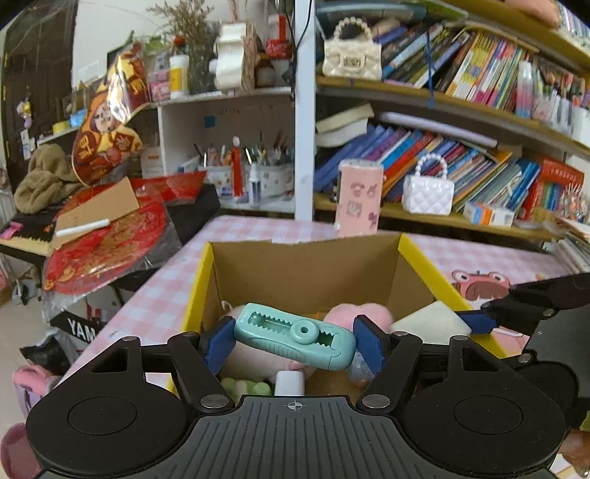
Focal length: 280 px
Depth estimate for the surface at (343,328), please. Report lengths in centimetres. The camera is 13.5 cm from the surface at (343,328).
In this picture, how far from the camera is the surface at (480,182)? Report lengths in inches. I'd estimate 22.8 in.
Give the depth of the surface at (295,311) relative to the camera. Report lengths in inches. Depth: 14.1 in.
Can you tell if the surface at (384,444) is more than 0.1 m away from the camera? No.
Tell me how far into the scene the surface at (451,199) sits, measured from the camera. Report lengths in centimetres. Around 57.2 cm.
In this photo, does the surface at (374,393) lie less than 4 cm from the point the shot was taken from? No.
